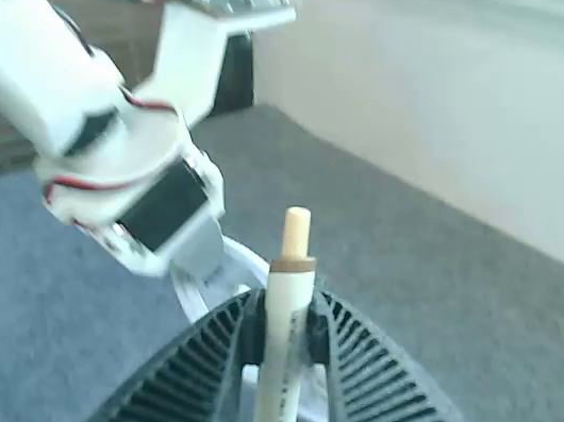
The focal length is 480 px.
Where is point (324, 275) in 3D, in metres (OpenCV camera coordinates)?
(0.043, 0.067, 0.490)

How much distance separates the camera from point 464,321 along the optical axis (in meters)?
0.438

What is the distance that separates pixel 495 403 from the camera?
1.207ft

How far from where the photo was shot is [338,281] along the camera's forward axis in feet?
1.589

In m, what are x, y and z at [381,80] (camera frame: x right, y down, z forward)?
(0.129, -0.170, 0.616)

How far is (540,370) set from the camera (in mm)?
392

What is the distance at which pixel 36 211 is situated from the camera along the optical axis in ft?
1.922

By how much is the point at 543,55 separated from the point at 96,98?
43.4 cm

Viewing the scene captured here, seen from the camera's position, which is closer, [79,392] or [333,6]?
[79,392]

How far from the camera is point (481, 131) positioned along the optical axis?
529 millimetres

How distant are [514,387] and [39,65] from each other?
15.55 inches

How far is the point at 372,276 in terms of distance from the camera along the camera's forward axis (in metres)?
0.489

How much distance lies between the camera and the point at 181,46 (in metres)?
0.194

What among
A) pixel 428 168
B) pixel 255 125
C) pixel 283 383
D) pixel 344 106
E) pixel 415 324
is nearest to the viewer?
pixel 283 383

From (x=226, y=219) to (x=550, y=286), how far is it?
36.0 centimetres

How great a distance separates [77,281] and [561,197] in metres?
0.498

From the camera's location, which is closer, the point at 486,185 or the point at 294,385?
the point at 294,385

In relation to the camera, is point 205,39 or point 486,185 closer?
point 205,39

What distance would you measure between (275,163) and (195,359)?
0.600m

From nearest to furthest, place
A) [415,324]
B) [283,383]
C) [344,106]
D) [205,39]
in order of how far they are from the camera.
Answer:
[283,383] < [205,39] < [415,324] < [344,106]

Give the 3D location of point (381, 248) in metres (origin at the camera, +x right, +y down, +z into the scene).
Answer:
(0.111, 0.042, 0.528)

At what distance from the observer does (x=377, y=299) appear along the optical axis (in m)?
0.462

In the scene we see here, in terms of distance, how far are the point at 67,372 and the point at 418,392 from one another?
0.380 metres
